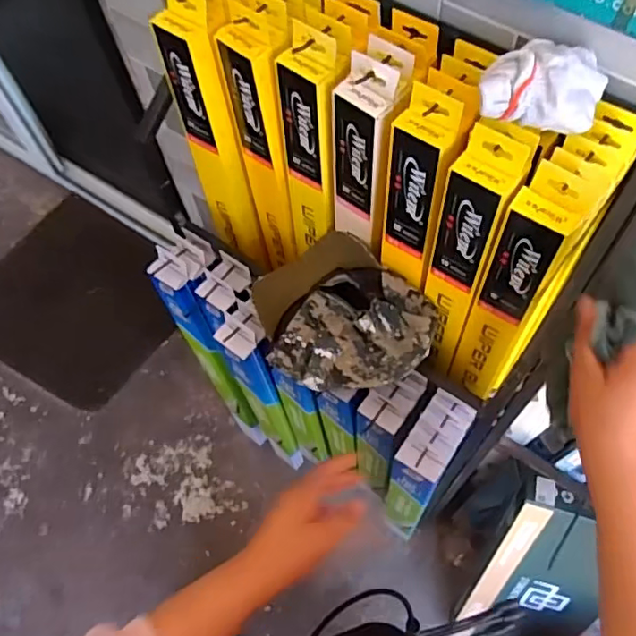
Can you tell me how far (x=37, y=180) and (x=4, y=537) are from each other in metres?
1.021

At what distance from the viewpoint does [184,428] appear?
1483mm

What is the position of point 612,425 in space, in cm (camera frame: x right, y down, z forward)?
(20.4, 7.4, 37.2)

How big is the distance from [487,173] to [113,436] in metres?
1.258

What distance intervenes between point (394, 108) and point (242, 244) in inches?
15.01

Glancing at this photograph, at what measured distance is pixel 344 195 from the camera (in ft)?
2.154

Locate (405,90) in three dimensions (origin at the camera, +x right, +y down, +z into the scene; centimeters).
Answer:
(8.3, -20.9, 53.7)

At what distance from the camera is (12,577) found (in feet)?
4.389

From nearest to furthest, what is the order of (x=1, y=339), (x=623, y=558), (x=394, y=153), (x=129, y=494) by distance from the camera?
(x=623, y=558)
(x=394, y=153)
(x=129, y=494)
(x=1, y=339)

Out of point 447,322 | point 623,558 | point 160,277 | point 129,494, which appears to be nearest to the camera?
point 623,558

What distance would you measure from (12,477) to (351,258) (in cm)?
117.0

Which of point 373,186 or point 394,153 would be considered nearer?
point 394,153

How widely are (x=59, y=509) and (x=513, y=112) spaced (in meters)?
1.376

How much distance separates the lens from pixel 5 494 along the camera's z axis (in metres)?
1.425

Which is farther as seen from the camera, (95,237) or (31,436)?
(95,237)

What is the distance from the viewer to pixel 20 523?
1390 millimetres

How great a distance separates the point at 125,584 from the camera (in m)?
1.313

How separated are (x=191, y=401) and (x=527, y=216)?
120.6 cm

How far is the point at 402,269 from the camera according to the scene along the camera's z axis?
0.651 meters

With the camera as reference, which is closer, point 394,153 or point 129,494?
point 394,153

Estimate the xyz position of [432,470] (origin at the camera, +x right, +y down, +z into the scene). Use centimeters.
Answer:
(13.2, 17.4, 62.9)

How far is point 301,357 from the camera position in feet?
2.127

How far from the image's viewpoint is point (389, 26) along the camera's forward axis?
579 millimetres
